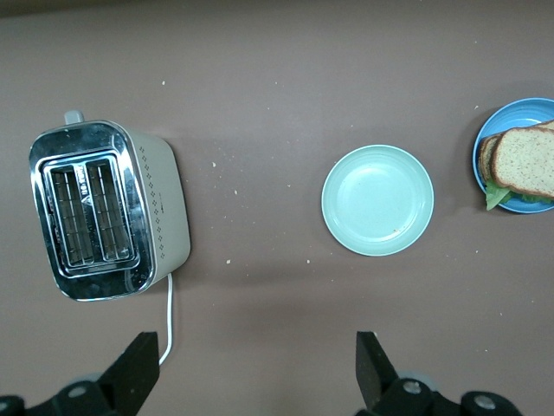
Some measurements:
Q: What's the camera depth reading for the blue plate at [512, 117] (centimeters)?
A: 59.0 centimetres
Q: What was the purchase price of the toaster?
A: The price of the toaster cannot be determined from the photo.
Q: Straight-line distance, the surface at [382, 196] to the surface at [125, 230] (centimeters)?
A: 43.1 centimetres
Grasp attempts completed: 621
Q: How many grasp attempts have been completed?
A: 621 grasp attempts
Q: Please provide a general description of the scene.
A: Several kitchen-related items rest on a brownish-grey surface scattered with small pale specks, including an appliance with a white cord, an empty plate and a plate holding bread with some greenery. Two dark robotic gripper parts are visible along the bottom edge of the image.
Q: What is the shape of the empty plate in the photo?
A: The empty plate is round.
Q: Compute the depth of the surface at [355, 157] in camera coordinates. (Unit: centimeters)
A: 60.4 centimetres
Q: How far from the surface at [209, 289] is the blue plate at [512, 117] (centimeters)?
A: 63.7 centimetres
